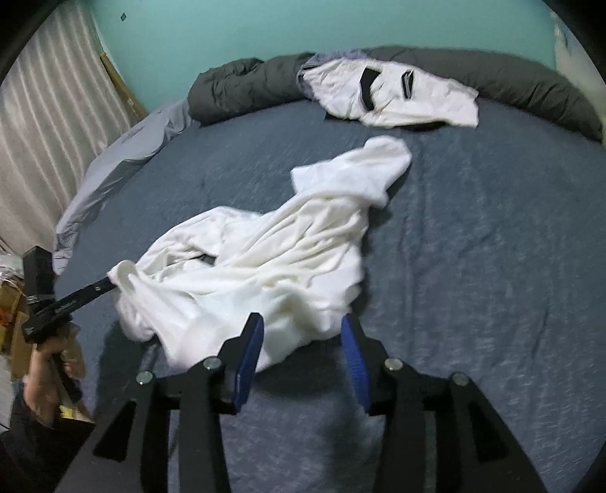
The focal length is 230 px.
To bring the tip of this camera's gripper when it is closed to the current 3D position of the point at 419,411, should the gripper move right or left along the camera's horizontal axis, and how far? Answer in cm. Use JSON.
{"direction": "right", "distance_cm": 3.4}

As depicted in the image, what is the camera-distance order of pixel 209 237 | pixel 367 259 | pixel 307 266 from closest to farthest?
pixel 307 266 → pixel 367 259 → pixel 209 237

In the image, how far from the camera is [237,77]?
68.8cm

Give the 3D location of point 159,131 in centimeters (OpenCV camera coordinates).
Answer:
(-71.9, -66.4, 88.5)

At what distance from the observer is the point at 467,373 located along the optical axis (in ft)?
0.535

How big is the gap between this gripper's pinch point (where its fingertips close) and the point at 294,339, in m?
0.067

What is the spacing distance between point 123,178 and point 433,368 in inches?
46.54

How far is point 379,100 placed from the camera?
1.455 feet

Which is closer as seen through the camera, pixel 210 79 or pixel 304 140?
pixel 304 140

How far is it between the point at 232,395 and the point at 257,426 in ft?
0.567

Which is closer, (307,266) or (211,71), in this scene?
(307,266)

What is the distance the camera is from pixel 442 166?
0.322m

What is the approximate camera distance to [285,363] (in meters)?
0.225

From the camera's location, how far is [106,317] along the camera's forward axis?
336 millimetres

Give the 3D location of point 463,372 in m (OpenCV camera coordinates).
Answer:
(0.155, 0.105, 0.165)

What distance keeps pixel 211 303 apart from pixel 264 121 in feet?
2.154

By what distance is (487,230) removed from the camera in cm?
23.2

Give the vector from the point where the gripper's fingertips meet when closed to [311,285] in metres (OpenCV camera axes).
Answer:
(0.008, -0.015, 0.090)

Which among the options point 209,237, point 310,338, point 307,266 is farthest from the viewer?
point 209,237

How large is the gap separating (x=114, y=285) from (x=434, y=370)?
0.387 m

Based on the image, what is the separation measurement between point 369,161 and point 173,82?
1561 mm

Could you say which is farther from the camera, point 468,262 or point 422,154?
point 422,154

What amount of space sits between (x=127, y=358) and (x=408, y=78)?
0.895m

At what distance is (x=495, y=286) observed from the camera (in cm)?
19.4

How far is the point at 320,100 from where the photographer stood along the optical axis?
60.0cm

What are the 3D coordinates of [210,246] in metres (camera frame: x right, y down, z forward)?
(-0.136, -0.025, 0.333)

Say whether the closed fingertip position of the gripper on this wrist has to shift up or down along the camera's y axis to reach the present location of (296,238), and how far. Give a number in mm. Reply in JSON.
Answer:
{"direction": "up", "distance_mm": 61}
